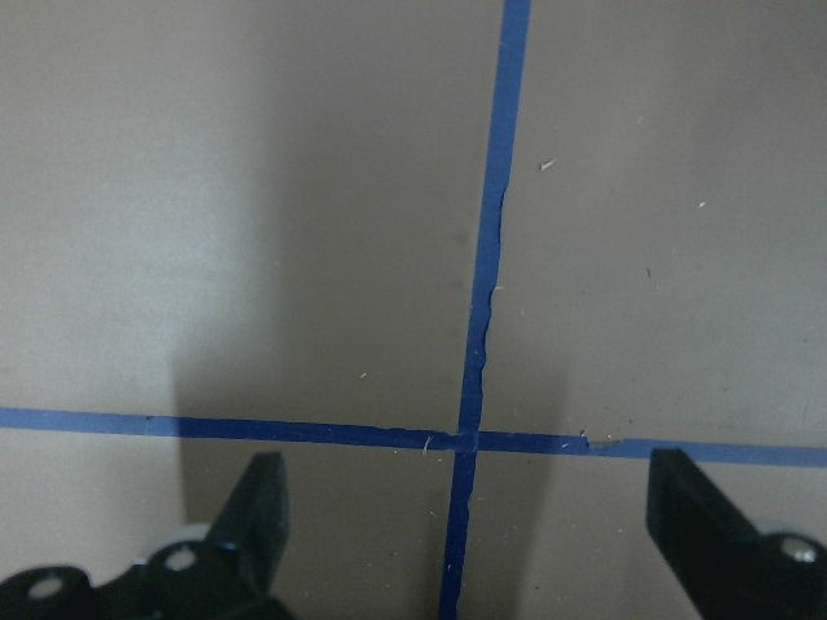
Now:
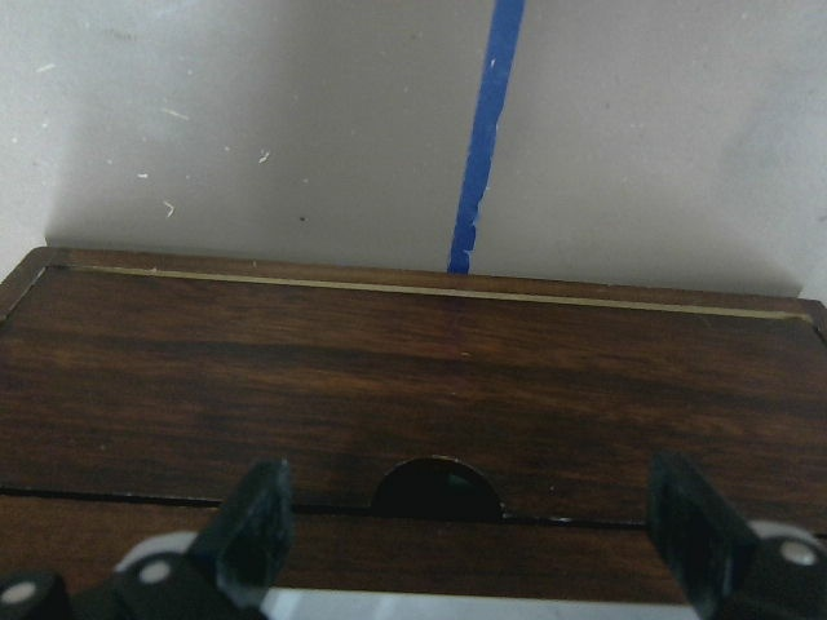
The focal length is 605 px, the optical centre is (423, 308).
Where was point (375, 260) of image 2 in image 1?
out of view
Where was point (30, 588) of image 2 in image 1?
on the gripper
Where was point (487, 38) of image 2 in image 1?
[444, 547]
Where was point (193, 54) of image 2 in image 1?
hidden
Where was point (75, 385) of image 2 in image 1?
out of view
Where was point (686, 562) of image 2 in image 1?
on the gripper
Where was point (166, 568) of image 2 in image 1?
on the gripper
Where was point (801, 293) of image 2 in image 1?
out of view
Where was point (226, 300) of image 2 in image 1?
out of view
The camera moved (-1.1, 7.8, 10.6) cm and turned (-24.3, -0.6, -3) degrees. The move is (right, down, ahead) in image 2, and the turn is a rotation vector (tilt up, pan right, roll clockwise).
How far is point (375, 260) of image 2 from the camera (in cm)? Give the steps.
In image 1: out of view, so can't triangulate
Depth by eye ~ 26.7 cm
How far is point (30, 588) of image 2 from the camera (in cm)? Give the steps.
In image 1: it moves with the camera, so can't triangulate
Depth by eye ~ 9.0 cm
